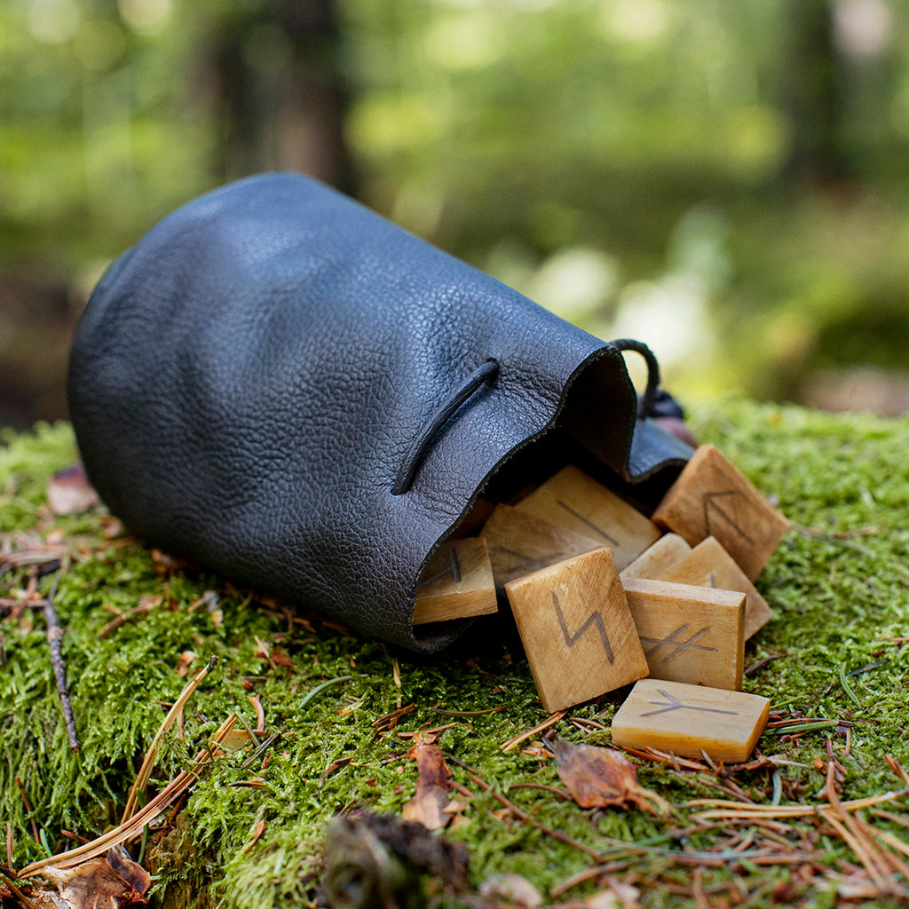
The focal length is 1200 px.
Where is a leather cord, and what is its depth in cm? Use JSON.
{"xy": [439, 422], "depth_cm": 22.2}
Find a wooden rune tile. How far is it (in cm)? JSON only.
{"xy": [576, 629], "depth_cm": 22.0}
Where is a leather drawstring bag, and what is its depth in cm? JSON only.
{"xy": [332, 401], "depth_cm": 23.8}
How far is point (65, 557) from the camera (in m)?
0.283
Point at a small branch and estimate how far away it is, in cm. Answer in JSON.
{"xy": [59, 663], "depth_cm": 25.0}
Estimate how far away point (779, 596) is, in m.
0.253
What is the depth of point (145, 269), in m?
0.267
